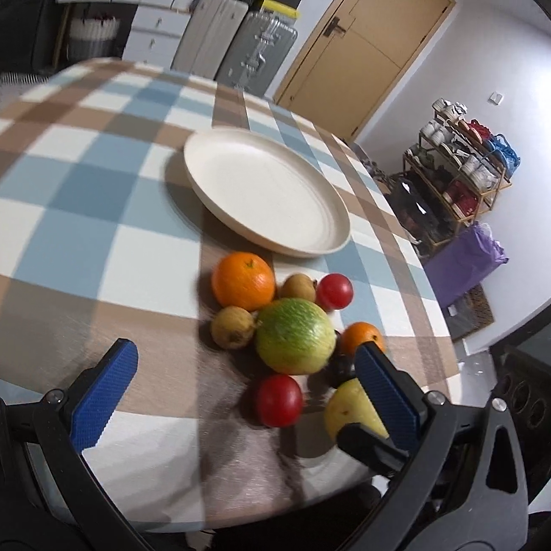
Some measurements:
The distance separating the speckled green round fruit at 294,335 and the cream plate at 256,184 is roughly 19.4 cm.
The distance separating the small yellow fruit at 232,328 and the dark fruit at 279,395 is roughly 4.8 cm.
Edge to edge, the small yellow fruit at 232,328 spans 2.6 cm.
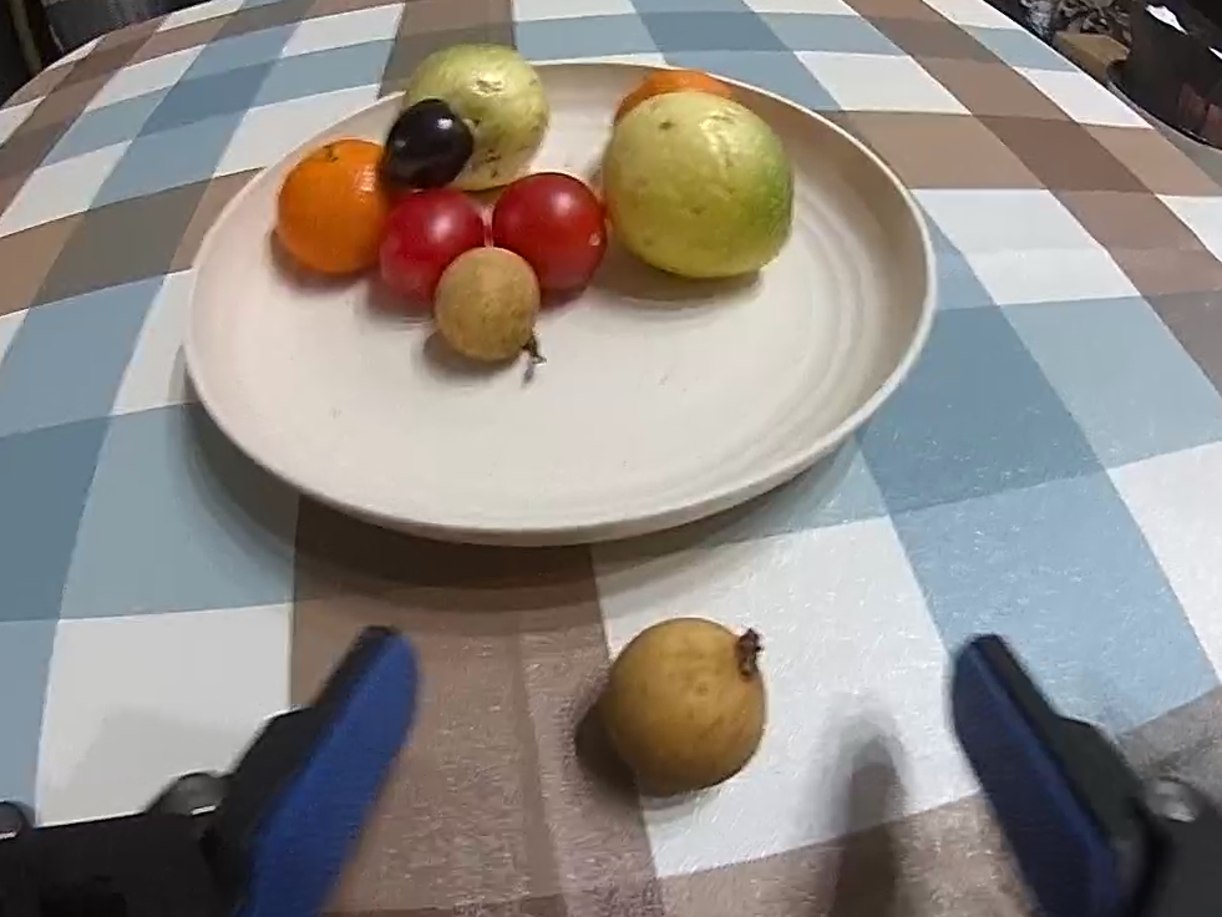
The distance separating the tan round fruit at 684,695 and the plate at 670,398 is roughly 8.5 cm.
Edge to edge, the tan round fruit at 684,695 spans 2.7 cm.
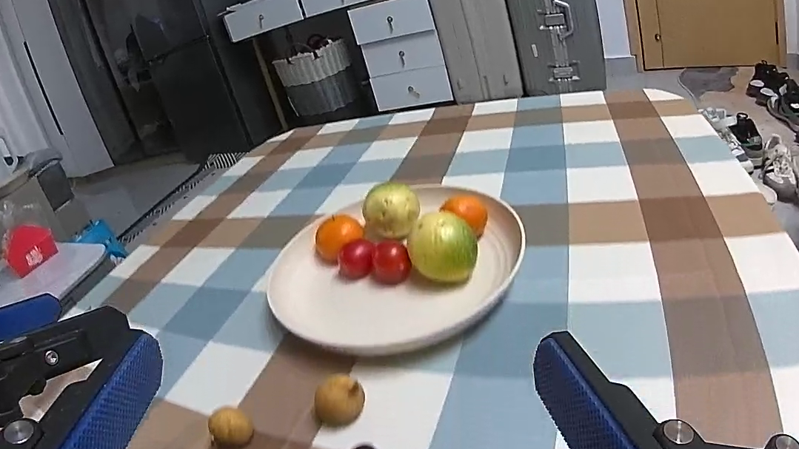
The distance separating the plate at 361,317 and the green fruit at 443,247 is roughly 7.8 cm.
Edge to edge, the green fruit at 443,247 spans 5.0 cm.
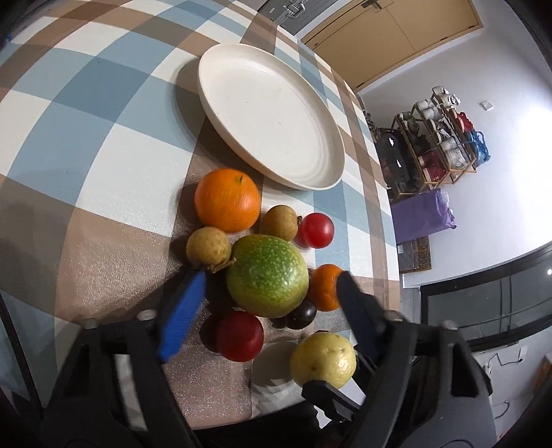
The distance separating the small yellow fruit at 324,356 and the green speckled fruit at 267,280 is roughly 6.3 cm.
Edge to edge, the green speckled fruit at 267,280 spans 4.5 cm.
